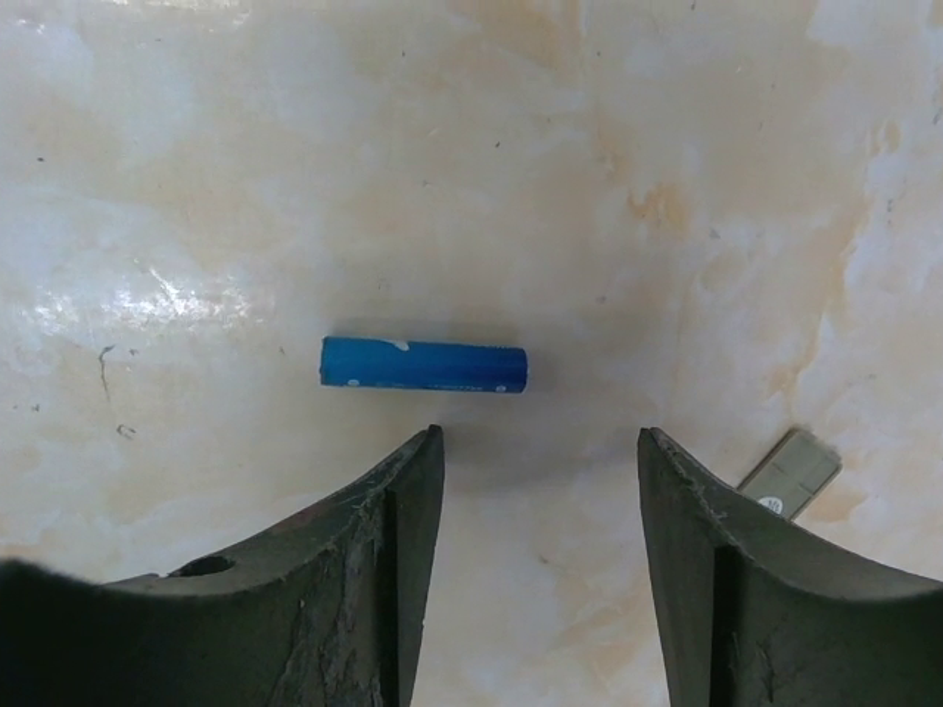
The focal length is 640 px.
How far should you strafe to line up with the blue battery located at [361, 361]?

0.04 m to the left.

